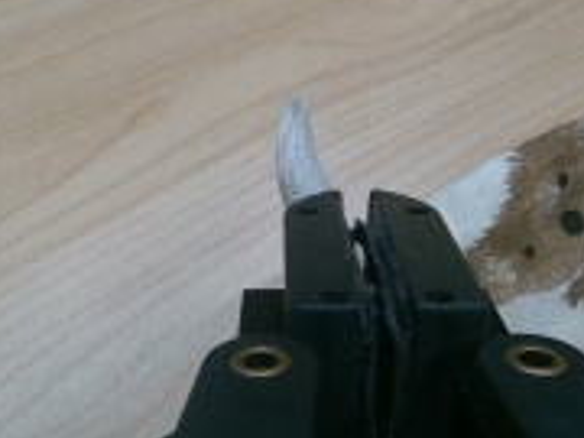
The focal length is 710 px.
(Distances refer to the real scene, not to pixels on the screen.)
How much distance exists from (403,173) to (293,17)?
0.061 m

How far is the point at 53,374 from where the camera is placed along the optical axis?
149 mm

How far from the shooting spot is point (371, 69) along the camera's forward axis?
0.201 m

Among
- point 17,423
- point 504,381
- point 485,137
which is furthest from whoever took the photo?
point 485,137

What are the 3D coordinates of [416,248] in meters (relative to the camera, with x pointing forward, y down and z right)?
(0.097, 0.004, 0.017)

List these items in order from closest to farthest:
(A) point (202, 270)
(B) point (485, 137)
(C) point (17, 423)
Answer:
(C) point (17, 423) < (A) point (202, 270) < (B) point (485, 137)

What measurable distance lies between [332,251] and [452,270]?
0.016 m

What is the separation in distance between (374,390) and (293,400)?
0.073ft

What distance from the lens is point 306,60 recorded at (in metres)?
0.201

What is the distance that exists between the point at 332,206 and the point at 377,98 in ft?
0.288

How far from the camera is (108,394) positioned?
14.8cm

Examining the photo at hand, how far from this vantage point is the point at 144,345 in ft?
0.506

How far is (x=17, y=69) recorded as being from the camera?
192 millimetres

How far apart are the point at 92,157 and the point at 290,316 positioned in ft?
0.367

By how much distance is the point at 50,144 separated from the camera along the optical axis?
18.0 cm

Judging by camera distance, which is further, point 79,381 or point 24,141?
point 24,141

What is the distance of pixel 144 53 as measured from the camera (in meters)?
0.198

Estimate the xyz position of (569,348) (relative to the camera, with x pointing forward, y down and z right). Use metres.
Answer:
(0.076, 0.014, 0.031)

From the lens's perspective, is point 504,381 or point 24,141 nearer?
point 504,381

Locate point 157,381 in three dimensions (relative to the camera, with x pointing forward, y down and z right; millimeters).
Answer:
(150, 35, -29)

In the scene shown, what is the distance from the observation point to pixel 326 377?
82 mm

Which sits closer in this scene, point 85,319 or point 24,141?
point 85,319
